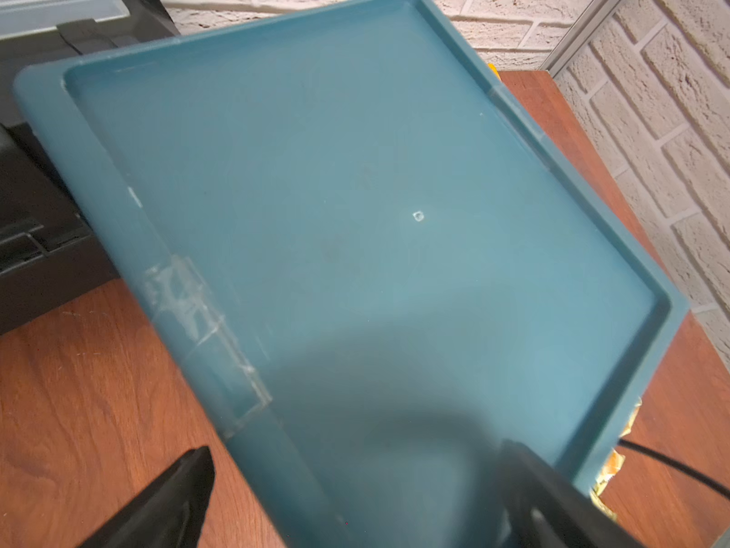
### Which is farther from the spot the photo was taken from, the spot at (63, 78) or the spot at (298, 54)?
the spot at (298, 54)

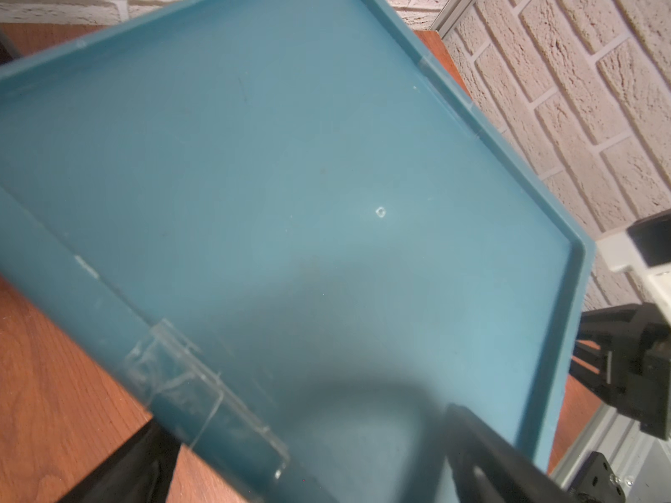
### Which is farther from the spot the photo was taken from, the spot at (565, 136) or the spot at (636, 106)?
the spot at (565, 136)

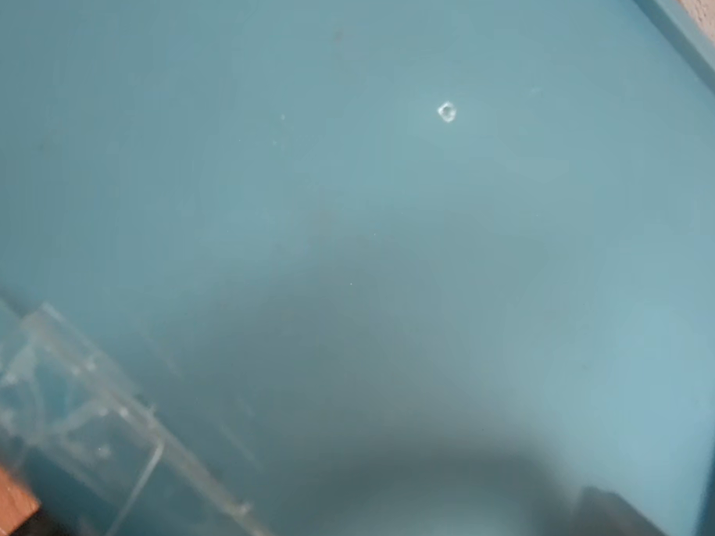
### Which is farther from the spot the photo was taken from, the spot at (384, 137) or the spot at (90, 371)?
the spot at (384, 137)

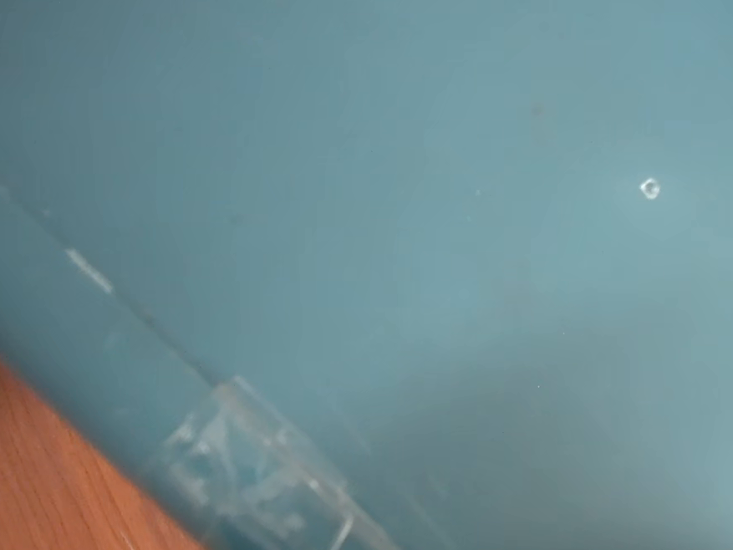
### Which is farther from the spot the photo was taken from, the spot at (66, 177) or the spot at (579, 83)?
the spot at (579, 83)

